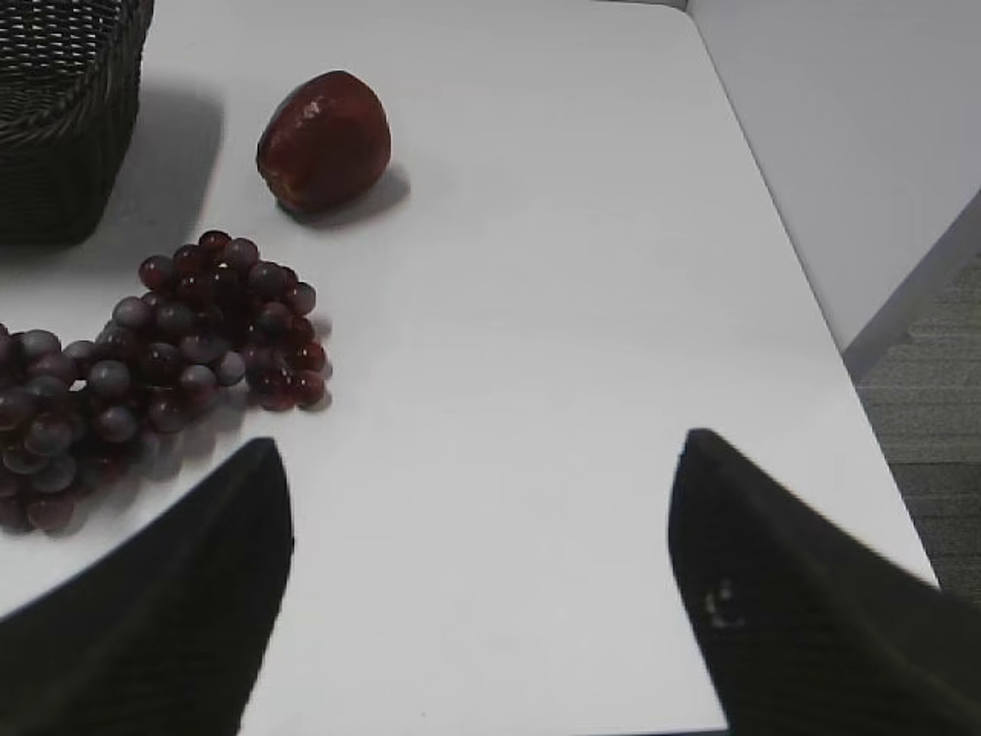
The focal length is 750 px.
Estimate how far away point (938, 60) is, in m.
0.395
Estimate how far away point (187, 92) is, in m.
0.563
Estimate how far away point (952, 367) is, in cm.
152.2
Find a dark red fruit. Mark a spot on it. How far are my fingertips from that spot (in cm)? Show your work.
Where the fingertips would meet: pixel (486, 497), depth: about 12.1 cm
Dark red fruit: pixel (324, 138), depth: about 45.2 cm
Ahead = object depth - fingertip depth = 45.2 - 12.1 = 33.1 cm
Right of the fingertips: about -10.1 cm
Down from the fingertips: about -14.6 cm
Distance = sqrt(ahead^2 + right^2 + down^2) = sqrt(33.1^2 + (-10.1)^2 + (-14.6)^2) = 37.6 cm
